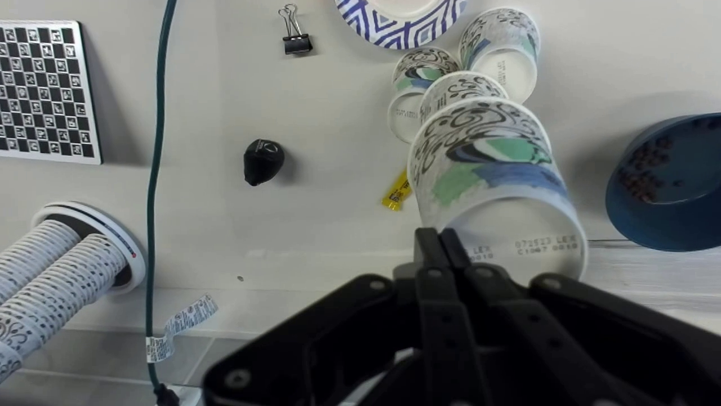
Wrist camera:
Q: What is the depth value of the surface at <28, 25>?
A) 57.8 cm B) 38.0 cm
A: A
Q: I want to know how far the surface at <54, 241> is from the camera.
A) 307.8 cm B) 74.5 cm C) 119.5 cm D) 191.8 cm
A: B
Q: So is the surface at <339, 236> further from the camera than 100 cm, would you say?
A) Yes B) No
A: B
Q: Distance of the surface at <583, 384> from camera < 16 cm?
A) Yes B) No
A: A
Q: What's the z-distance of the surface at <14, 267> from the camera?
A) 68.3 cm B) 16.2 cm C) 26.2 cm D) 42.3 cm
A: A
